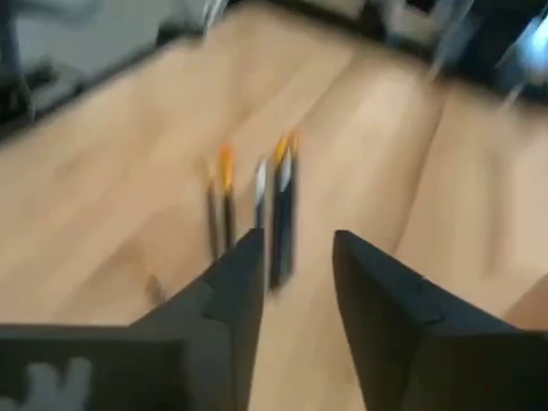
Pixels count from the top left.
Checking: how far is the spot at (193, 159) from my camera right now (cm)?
The spot at (193, 159) sits about 34cm away.

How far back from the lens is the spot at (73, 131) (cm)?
Roughly 34cm.

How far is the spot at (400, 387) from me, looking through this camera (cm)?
Its depth is about 7cm.

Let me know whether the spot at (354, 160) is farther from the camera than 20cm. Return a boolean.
true

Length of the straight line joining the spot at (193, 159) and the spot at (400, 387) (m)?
I'd say 0.30m.

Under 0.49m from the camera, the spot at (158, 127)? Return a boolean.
true

